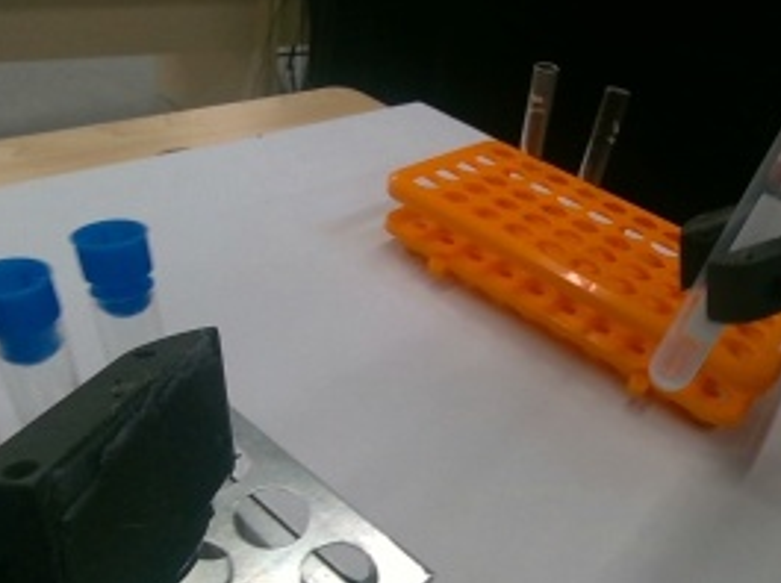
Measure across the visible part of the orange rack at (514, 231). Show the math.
Actual size ~ 24.1 cm
Opposite edges: (415, 164), (773, 382)
Size in pixels = sqrt((773 - 415)**2 + (382 - 164)**2) = 419 px
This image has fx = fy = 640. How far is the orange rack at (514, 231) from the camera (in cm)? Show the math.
Depth = focal length * actual size / size in pixels = 640 * 24.1 / 419 = 36.8 cm
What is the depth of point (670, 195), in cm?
110.7
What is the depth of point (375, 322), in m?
0.35
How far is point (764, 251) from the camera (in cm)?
18.9
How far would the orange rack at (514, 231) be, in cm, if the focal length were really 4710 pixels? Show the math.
Depth = focal length * actual size / size in pixels = 4710 * 24.1 / 419 = 270.9 cm
